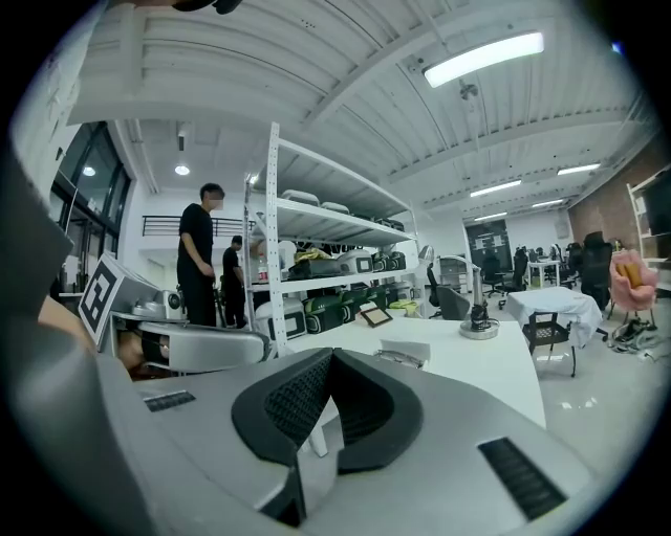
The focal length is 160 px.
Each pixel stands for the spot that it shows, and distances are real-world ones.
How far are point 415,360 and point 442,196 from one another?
4741mm

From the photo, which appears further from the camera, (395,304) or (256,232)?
(395,304)

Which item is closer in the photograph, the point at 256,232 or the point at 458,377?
the point at 458,377

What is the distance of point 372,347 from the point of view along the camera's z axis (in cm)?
54.4

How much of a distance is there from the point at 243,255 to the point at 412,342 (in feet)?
3.900

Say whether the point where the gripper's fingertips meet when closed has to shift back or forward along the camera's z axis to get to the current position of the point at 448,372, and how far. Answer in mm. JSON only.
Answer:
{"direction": "forward", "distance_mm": 207}

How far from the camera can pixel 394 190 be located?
3.218 m

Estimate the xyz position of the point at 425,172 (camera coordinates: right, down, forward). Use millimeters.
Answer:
(1785, -1902, 2633)

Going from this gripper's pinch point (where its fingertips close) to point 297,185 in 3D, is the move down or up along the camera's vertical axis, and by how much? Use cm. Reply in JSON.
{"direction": "up", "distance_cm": 76.4}

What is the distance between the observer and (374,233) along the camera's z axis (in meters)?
1.498

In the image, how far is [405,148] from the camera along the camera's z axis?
6.661 ft

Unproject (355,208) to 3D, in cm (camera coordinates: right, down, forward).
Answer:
(25.3, -73.0, 189.4)

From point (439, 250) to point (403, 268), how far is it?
359.2 centimetres

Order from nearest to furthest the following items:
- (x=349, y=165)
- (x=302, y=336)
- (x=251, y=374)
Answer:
(x=251, y=374)
(x=302, y=336)
(x=349, y=165)

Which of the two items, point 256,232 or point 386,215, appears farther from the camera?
point 386,215

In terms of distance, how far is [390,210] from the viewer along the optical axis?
2.010 meters

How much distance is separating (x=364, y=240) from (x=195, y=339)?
1.750 metres

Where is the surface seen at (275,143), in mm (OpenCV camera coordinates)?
(-345, -708, 739)

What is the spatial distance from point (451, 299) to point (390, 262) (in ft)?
2.445

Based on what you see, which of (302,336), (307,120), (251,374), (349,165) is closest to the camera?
(251,374)

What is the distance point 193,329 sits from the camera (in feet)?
0.320

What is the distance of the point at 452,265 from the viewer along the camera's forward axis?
14.169 ft

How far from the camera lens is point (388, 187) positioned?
2977mm

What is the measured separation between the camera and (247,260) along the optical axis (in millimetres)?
1105

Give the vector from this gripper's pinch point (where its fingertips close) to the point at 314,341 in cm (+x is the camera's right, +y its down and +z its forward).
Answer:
(-8.8, 27.7, 55.1)

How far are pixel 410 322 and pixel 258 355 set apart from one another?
2.563 feet

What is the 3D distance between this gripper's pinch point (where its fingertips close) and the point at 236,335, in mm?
74
